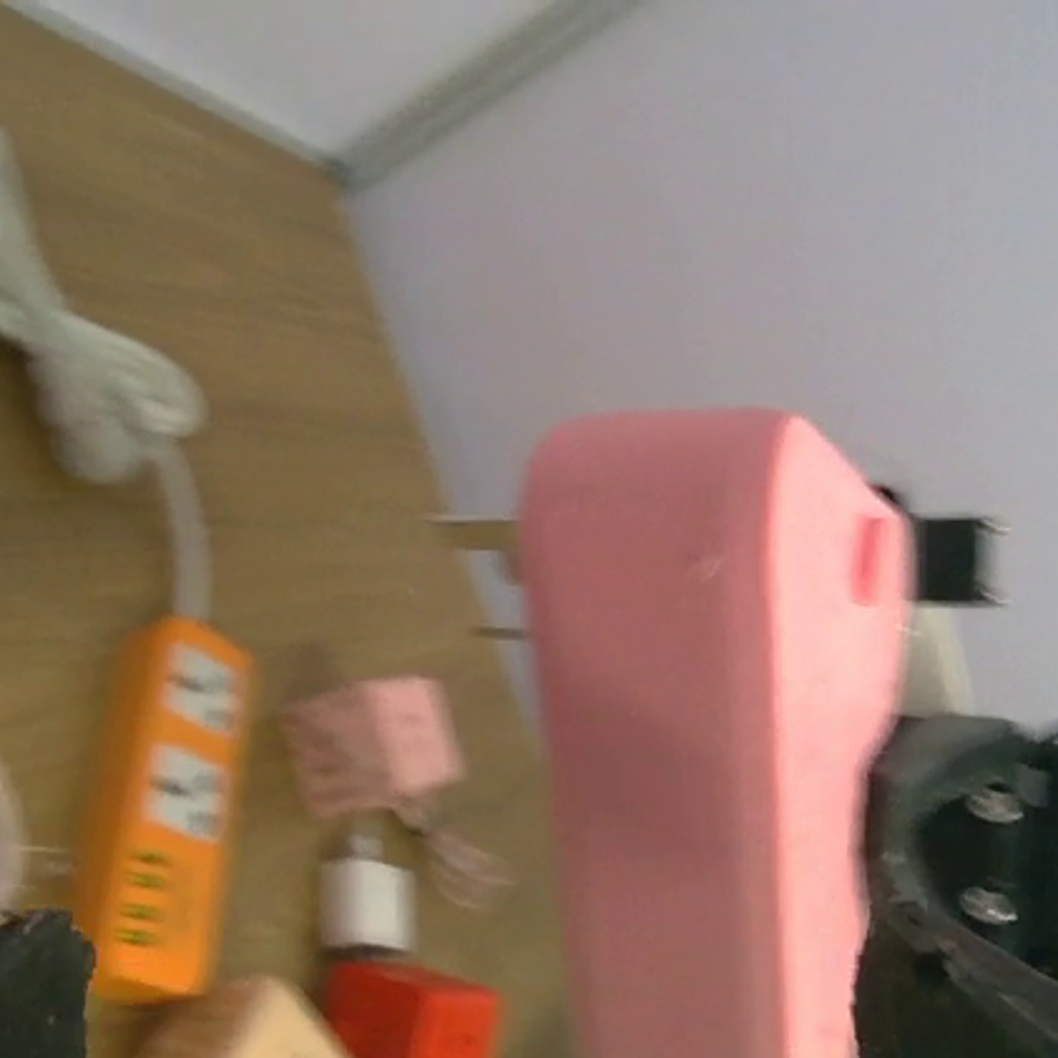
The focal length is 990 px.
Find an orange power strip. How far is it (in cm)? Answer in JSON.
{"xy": [159, 828], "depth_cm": 39.0}
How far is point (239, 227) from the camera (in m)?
0.65
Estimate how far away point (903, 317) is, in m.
0.67
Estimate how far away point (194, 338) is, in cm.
57.0
